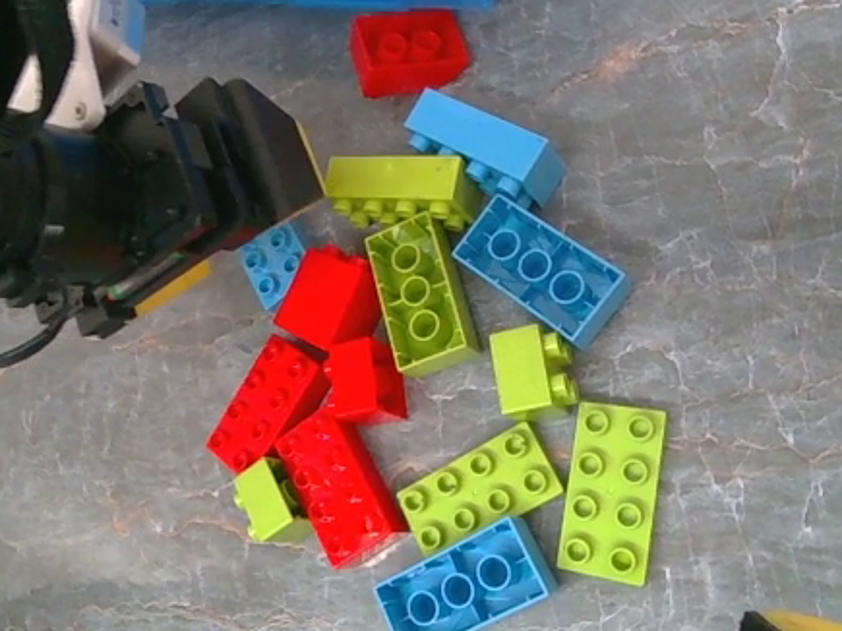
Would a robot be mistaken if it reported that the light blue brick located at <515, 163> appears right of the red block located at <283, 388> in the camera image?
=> no
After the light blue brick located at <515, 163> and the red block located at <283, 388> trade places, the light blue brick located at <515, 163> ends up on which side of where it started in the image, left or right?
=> left
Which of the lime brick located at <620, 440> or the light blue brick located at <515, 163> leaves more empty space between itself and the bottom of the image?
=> the light blue brick
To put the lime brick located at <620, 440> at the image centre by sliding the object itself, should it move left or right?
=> left
